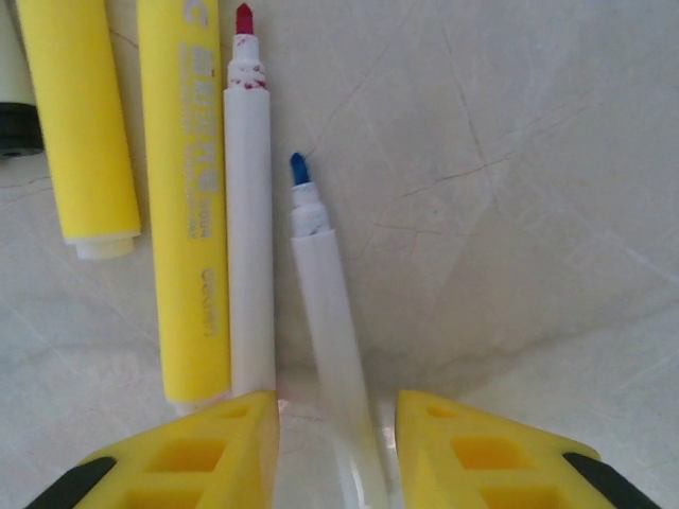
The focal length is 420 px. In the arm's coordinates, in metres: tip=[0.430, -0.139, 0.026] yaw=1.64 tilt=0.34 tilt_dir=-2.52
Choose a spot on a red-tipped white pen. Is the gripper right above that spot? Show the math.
Red-tipped white pen: at (249, 212)
Where the gripper would land: (340, 403)
Gap right in the picture: about -0.017 m
Gap up in the picture: about 0.044 m
Picture right, in the arm's axes = (cos(yaw), sin(yaw)) = (cos(1.64), sin(1.64)) = (-0.069, 0.998)
Picture up, in the arm's axes = (-sin(yaw), cos(yaw)) = (-0.998, -0.069)
Move = gap right * picture right + gap up * picture up = -0.017 * (-0.069, 0.998) + 0.044 * (-0.998, -0.069) = (-0.043, -0.020) m
Target = tip + move = (0.430, -0.139) + (-0.043, -0.020) = (0.387, -0.159) m
Distance to move = sqrt((-0.043)^2 + (-0.020)^2) = 0.047 m
Lined up (within 0.02 m)? 0.047 >= 0.02, so no
